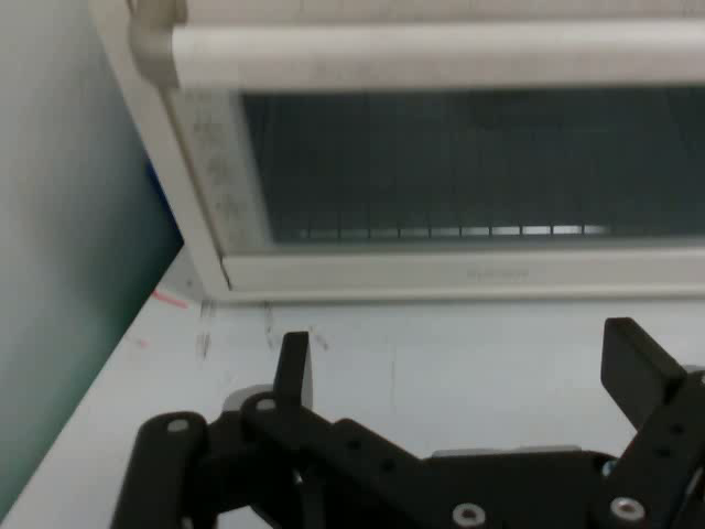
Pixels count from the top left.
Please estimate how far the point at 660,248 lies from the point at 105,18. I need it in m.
0.345 m.
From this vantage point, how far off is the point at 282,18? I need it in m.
0.304 m.
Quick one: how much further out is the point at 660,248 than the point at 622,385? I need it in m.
0.260 m.
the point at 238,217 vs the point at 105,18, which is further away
The point at 238,217.
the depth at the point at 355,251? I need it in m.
0.445 m.
